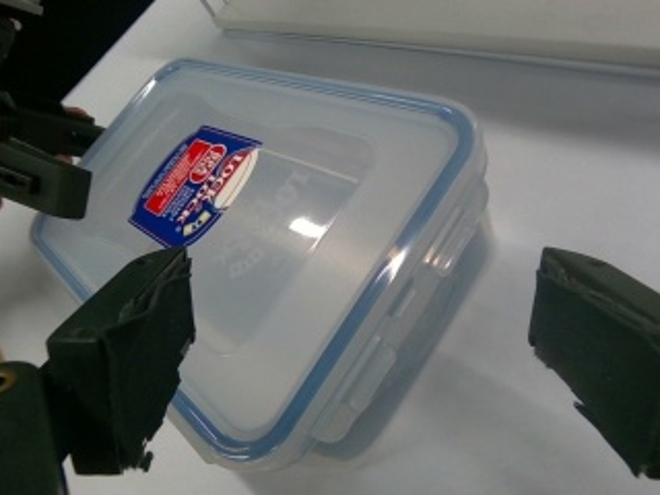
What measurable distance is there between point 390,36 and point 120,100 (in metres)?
0.267

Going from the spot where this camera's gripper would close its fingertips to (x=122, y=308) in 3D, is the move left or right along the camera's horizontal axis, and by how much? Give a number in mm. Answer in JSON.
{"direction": "left", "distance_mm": 39}

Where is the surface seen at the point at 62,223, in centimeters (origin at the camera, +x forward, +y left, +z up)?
(20.5, 12.4, 1.1)

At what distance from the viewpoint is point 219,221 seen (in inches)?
6.14

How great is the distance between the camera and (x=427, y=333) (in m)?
0.180

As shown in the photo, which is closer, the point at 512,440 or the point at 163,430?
the point at 512,440

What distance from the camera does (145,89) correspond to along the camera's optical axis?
0.228 meters

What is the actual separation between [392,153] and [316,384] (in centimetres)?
7.2

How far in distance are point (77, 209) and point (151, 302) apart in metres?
0.141

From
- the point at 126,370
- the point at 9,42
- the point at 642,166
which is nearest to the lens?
the point at 126,370

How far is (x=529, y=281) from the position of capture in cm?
17.1

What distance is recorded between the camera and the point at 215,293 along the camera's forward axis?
0.470 feet

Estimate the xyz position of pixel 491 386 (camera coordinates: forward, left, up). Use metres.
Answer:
(0.160, -0.058, -0.050)

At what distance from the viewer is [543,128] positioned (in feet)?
0.650

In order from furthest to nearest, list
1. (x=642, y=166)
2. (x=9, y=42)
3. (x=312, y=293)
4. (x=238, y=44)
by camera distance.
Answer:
(x=238, y=44) → (x=9, y=42) → (x=642, y=166) → (x=312, y=293)

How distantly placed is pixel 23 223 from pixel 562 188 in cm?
39.9

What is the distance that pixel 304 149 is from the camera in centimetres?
15.5

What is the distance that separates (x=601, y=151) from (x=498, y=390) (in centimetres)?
10.5

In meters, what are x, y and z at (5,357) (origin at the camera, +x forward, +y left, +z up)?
(0.296, 0.219, -0.074)

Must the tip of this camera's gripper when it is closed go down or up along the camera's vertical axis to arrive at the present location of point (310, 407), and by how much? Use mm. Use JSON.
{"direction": "down", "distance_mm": 34}

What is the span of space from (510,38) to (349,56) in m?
0.107

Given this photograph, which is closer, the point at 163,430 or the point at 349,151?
the point at 349,151

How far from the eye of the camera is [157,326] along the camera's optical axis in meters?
0.076

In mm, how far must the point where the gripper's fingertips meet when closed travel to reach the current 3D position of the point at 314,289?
20

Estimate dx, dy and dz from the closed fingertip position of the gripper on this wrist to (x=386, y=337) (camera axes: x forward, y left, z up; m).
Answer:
(0.008, -0.008, -0.018)

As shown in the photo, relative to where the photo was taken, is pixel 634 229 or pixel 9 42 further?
pixel 9 42

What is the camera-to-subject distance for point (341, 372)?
0.380ft
